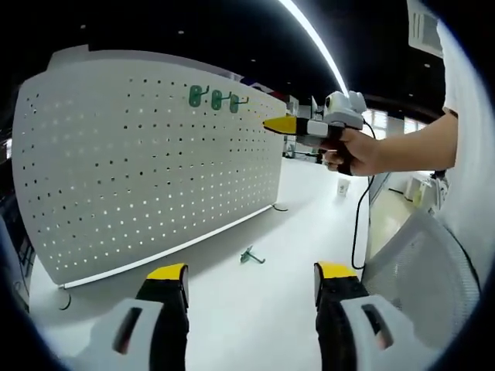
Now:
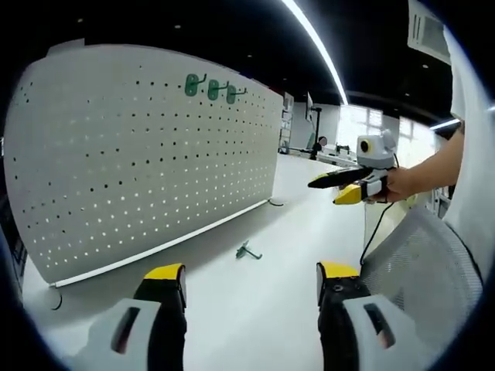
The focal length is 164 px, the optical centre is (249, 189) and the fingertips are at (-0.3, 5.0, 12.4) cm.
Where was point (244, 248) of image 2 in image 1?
[248, 253]
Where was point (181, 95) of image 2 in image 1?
[185, 106]
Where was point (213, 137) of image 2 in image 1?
[218, 145]
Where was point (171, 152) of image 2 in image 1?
[177, 161]
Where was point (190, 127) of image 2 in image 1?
[195, 137]
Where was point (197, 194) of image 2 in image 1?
[203, 201]
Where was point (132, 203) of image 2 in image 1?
[141, 210]
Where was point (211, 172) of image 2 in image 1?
[216, 180]
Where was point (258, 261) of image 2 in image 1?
[262, 266]
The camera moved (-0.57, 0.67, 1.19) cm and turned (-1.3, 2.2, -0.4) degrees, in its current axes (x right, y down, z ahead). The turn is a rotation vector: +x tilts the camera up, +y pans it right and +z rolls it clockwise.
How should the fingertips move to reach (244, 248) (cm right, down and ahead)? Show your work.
Match in image 1: (248, 253)
Lens distortion: small
Corrected for the turn = (248, 253) rotated by (1.3, -2.2, 0.4) degrees = (241, 249)
Disparity in x = 241 − 244 = -3 px, too small to triangulate
Depth by eye ≈ 31.5 cm
Right of the camera ≈ -1.0 cm
Down from the camera ≈ 12.0 cm
From the fingertips = (right, down, depth) − fingertips = (-1.0, 12.0, 31.5) − (-0.3, 5.0, 12.4) = (-0.7, 7.0, 19.1) cm
Between the fingers? no
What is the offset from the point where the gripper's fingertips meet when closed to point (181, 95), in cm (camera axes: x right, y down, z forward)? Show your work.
Match in image 1: (185, 106)
Lens distortion: too large to triangulate
Depth by eye ≈ 23.2 cm
Right of the camera ≈ -11.9 cm
Down from the camera ≈ -16.3 cm
From the fingertips = (right, down, depth) − fingertips = (-11.9, -16.3, 23.2) − (-0.3, 5.0, 12.4) = (-11.6, -21.3, 10.8) cm
Between the fingers? no
